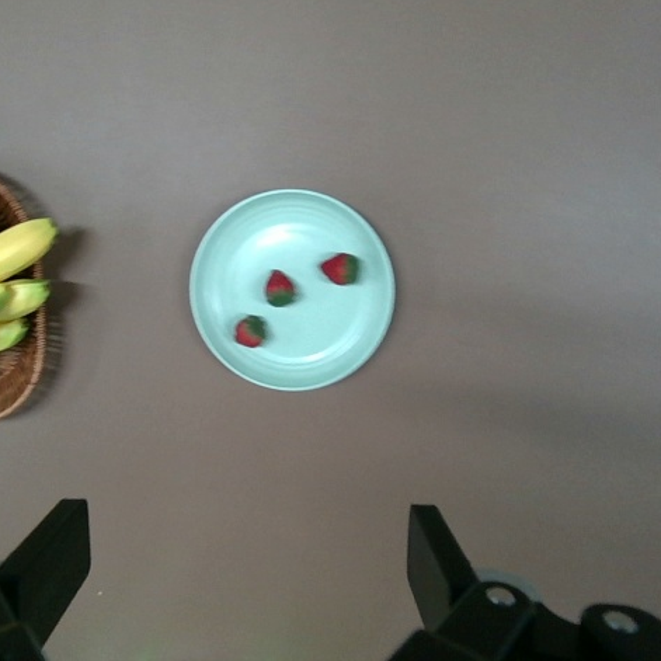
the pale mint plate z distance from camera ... 55.7 centimeters.
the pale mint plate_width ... 20.2 centimeters.
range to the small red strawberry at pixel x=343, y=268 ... 52.4 centimeters.
